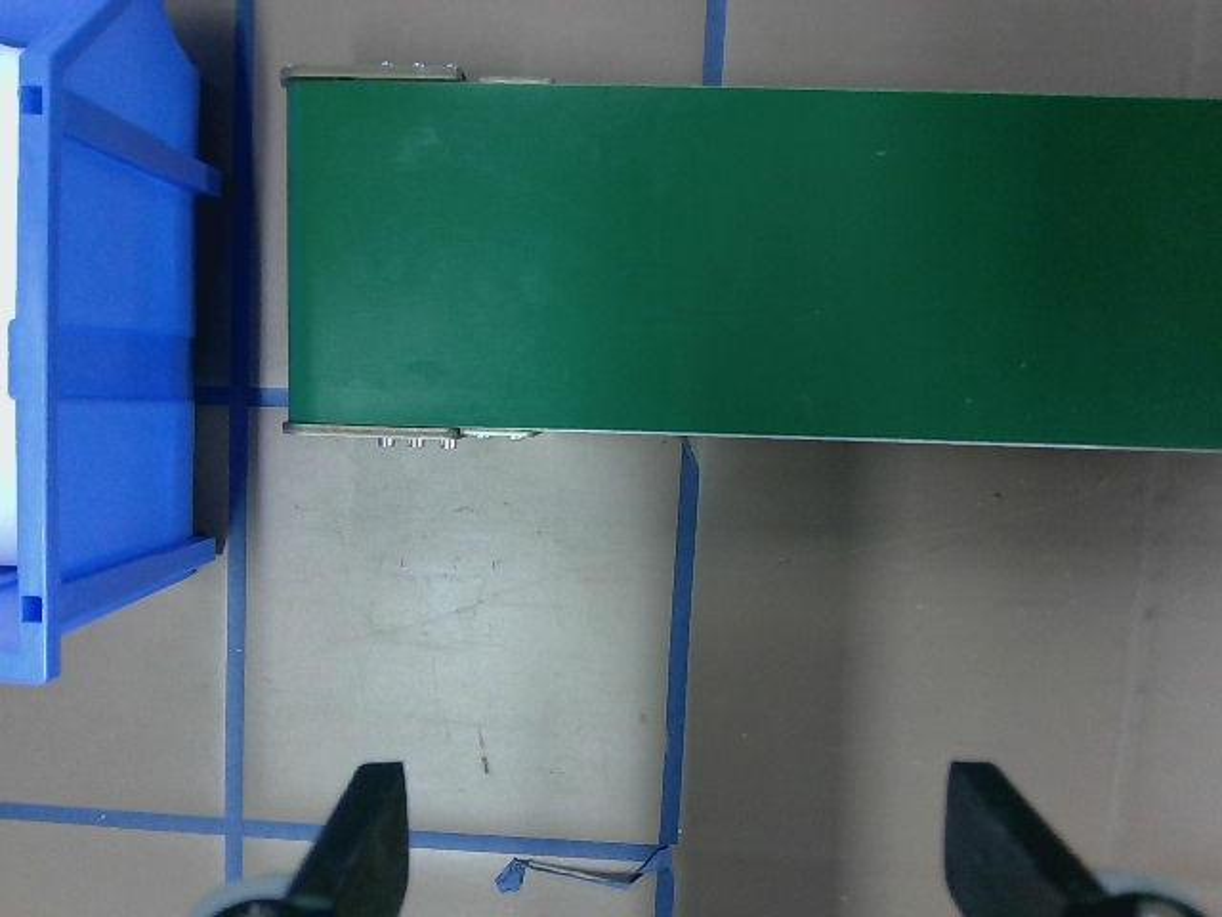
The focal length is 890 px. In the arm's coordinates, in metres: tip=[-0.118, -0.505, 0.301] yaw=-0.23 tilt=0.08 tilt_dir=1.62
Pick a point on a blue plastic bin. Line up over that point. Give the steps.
Blue plastic bin: pixel (111, 176)
Spot straight below the gripper: (657, 548)
Error right in the image ≈ -0.229 m
Error up in the image ≈ 0.175 m
Image right, in the arm's axes = (cos(yaw), sin(yaw)) = (cos(-0.23), sin(-0.23)) = (0.974, -0.228)
Image up, in the arm's axes = (-sin(yaw), cos(yaw)) = (0.228, 0.974)
Move = error right × image right + error up × image up = -0.229 × (0.974, -0.228) + 0.175 × (0.228, 0.974) = (-0.183, 0.223) m
New position = tip + move = (-0.118, -0.505) + (-0.183, 0.223) = (-0.301, -0.282) m
Distance to move = √((-0.183)² + 0.223²) = 0.288 m
Lined up before moving (within 0.02 m)? 0.288 ≥ 0.02, so no
